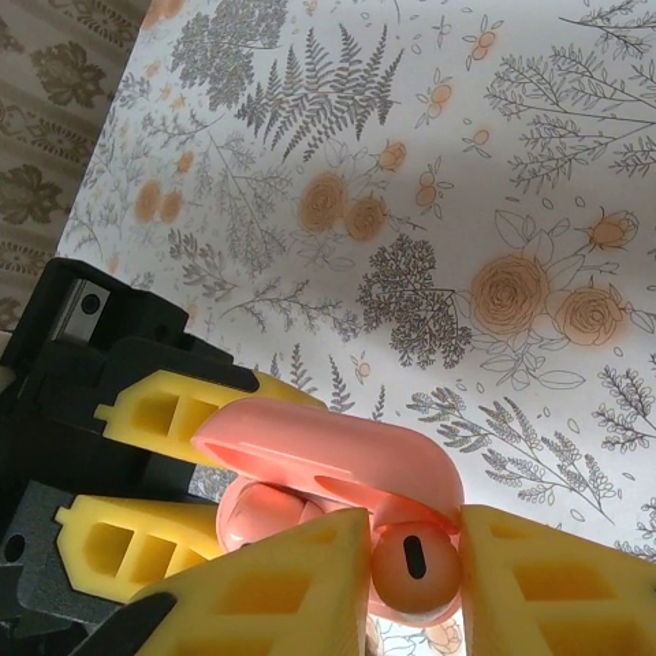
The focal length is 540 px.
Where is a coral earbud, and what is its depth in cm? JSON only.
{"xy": [413, 571], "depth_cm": 8.4}
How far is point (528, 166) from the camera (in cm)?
26.5
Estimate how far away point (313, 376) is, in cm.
32.0
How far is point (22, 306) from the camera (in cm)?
62.2
